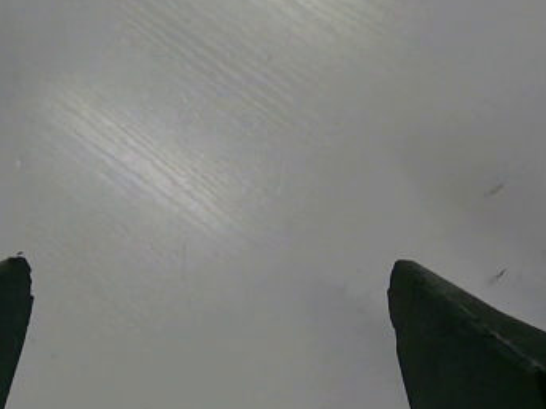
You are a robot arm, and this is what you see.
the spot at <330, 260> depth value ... 0.285 metres
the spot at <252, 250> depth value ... 0.295 metres
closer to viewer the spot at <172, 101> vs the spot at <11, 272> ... The spot at <11, 272>
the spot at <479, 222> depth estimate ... 0.265 metres
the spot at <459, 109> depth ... 0.261 metres
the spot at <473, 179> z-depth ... 0.263 metres
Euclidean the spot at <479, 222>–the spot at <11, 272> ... 0.194 metres
